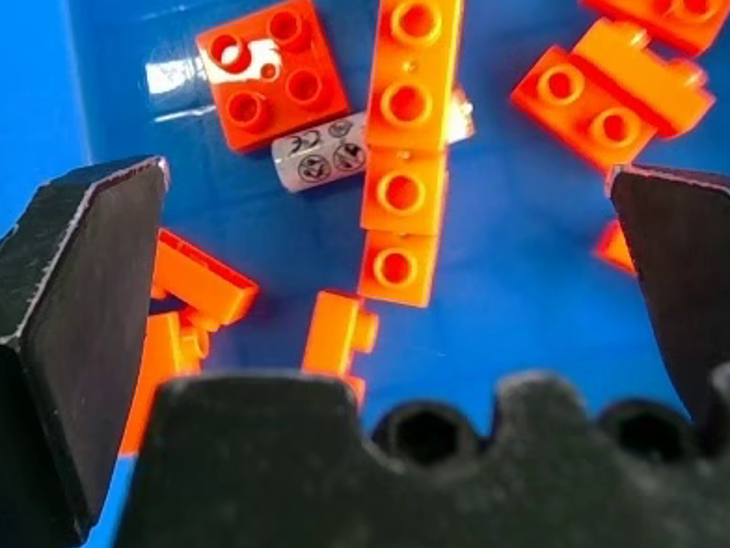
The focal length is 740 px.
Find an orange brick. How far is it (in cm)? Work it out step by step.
Location: (270, 73)
Edges: (213, 95), (329, 52)
Span in the image = √((329 - 213)² + (95 - 52)²) = 124 px
Physical span ≈ 3.0 cm
Depth = focal length · physical span / span in the image = 740 · 3.0 / 124 = 17.9 cm
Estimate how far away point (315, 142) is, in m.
0.17
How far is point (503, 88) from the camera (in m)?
0.18
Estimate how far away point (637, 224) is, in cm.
9.9
